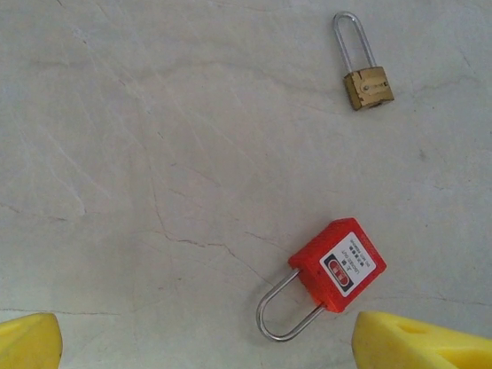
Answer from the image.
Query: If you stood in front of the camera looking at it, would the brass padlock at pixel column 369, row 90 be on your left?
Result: Yes.
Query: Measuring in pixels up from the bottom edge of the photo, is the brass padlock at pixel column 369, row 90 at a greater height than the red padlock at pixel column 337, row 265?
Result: Yes.
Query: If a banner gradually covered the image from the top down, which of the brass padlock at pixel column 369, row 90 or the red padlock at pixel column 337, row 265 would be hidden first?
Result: The brass padlock.
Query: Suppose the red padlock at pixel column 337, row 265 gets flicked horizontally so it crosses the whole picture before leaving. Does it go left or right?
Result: Left.
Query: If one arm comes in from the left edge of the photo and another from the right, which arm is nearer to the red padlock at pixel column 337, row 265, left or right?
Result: Right.
